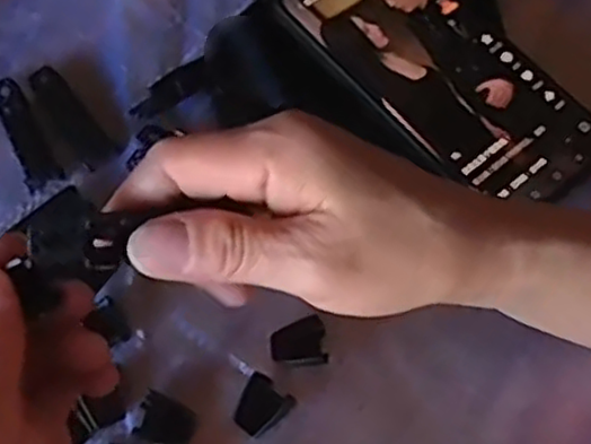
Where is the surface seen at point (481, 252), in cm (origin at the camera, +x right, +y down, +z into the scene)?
(5.7, 0.9, 23.7)

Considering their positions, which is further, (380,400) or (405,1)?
(405,1)

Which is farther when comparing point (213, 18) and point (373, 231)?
point (213, 18)

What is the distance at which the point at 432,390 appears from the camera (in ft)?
1.038

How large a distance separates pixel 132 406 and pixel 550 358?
0.174m

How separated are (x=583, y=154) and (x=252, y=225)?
19.5cm

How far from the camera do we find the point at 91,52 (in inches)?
15.71

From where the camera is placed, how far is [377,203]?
0.228 metres

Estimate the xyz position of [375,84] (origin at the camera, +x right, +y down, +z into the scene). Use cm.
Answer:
(3.7, -6.4, 36.3)

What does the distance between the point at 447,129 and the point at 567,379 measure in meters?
0.121

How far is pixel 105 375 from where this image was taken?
0.248 m

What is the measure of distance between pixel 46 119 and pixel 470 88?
0.682 feet

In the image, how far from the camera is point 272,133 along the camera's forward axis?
0.760ft

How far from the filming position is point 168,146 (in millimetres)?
237

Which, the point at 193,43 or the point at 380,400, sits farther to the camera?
the point at 193,43

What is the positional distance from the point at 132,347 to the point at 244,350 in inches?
1.88

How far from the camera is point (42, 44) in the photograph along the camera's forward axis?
0.405 metres

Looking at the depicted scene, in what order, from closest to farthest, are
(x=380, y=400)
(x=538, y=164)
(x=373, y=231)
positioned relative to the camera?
1. (x=373, y=231)
2. (x=380, y=400)
3. (x=538, y=164)

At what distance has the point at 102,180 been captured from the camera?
0.365m

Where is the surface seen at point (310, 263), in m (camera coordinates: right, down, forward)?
(0.004, 0.012, 0.226)

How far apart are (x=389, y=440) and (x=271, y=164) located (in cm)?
13.6

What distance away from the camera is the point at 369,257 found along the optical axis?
22.7 centimetres

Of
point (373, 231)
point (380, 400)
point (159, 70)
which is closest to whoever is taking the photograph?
point (373, 231)
